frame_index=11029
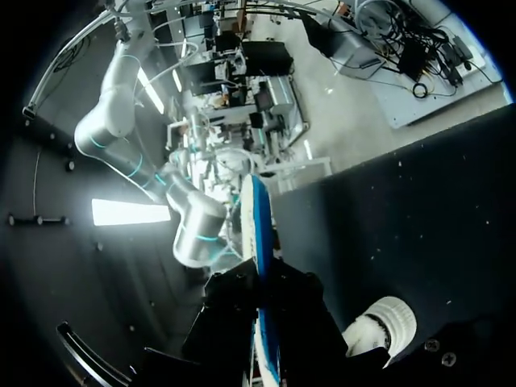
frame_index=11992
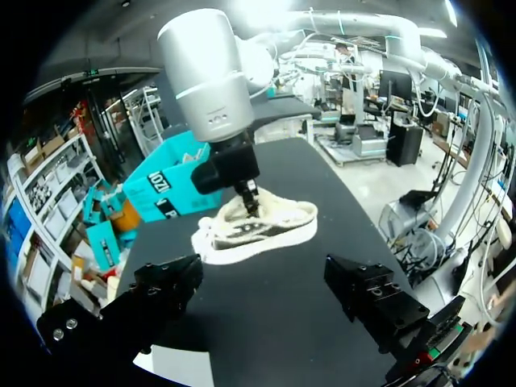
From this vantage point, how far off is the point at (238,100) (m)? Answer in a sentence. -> In this image, the depth of the point at (238,100) is roughly 0.19 metres.
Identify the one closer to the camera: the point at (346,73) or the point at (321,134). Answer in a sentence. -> The nearer to the camera, of the point at (346,73) and the point at (321,134), is the point at (346,73).
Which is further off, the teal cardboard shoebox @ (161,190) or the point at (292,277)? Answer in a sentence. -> Of the teal cardboard shoebox @ (161,190) and the point at (292,277), the one sitting further away is the teal cardboard shoebox @ (161,190).
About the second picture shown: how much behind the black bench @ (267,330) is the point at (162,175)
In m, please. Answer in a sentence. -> Behind the black bench @ (267,330), at a greater camera distance, sits the point at (162,175), by 0.17 metres.
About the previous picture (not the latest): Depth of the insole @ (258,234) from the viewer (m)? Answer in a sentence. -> From the lens, the insole @ (258,234) is about 0.10 metres away.
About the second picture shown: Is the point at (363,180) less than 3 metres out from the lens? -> Yes.
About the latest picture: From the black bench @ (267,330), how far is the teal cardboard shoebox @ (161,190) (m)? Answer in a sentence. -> As the crow flies, the black bench @ (267,330) to the teal cardboard shoebox @ (161,190) is 0.42 metres.
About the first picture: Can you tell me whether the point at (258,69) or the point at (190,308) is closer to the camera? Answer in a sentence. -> Between the point at (258,69) and the point at (190,308), the one that comes first in depth is the point at (258,69).
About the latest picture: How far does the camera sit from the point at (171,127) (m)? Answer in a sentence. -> Seen from the camera, the point at (171,127) lies at a depth of 1.41 metres.
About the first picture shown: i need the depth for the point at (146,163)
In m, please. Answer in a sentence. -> The range from the camera to the point at (146,163) is 0.43 metres.
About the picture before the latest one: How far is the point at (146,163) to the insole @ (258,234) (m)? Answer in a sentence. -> Measured in 3D, the distance from the point at (146,163) to the insole @ (258,234) is 0.50 metres.
